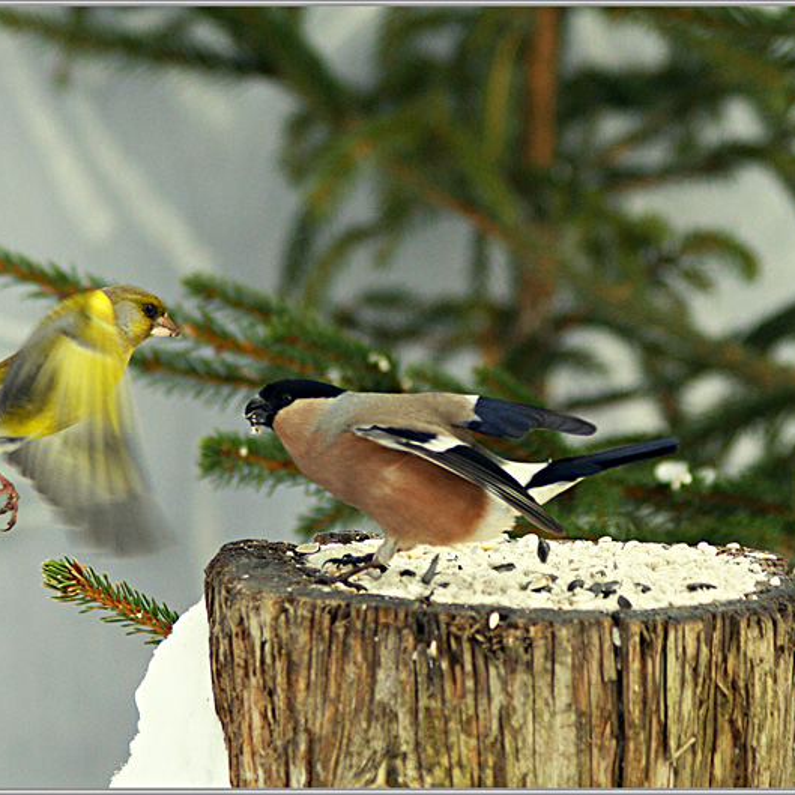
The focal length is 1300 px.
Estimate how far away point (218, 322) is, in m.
0.601
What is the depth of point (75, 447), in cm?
42.0
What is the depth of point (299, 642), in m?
0.457
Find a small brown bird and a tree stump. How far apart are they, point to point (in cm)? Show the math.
Small brown bird: pixel (429, 457), depth ≈ 44.7 cm
Tree stump: pixel (498, 683), depth ≈ 44.1 cm
Difference across the image ≈ 8.0 cm
Depth difference = 44.7 − 44.1 = 0.6 cm
Distance = √(difference across the image² + depth difference²) = √(8.0² + 0.6²) = 8.0 cm
